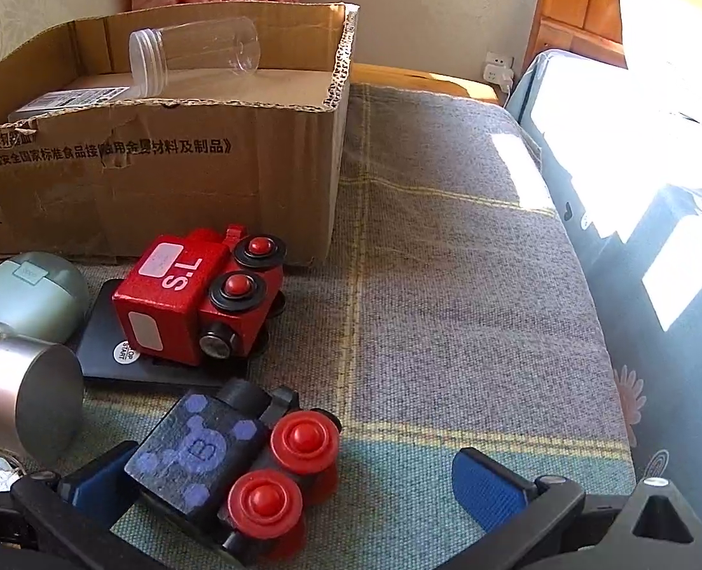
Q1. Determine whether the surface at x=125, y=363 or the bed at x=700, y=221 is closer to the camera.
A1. surface at x=125, y=363

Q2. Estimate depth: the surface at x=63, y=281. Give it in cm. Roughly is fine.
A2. 17

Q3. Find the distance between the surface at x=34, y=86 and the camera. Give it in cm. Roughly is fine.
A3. 29

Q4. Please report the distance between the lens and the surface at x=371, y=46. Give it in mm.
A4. 1299

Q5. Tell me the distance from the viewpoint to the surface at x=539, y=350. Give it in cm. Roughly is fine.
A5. 19

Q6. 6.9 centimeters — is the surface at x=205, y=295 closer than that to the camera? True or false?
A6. False.

